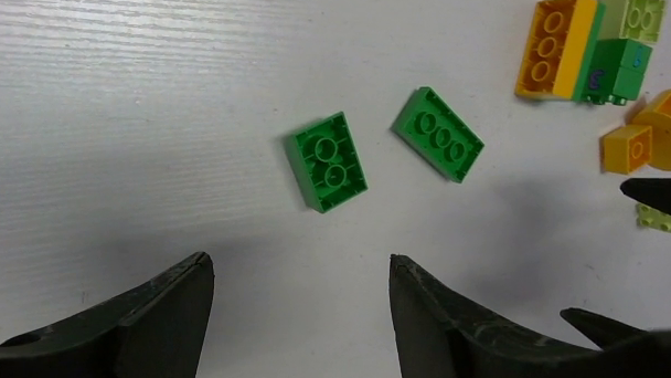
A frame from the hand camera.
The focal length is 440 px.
tool tip to the dark green lego near x=621, y=61: 0.30 metres.
TCP lateral offset to the square green brick near x=634, y=14: 0.24 metres right.
fingertip approach offset of the small green plastic brick near x=429, y=127: 0.14 metres.
the small green plastic brick near x=429, y=127 horizontal offset from tool tip: 0.08 metres right.
the square green brick near x=634, y=14 z-depth: 0.31 metres.
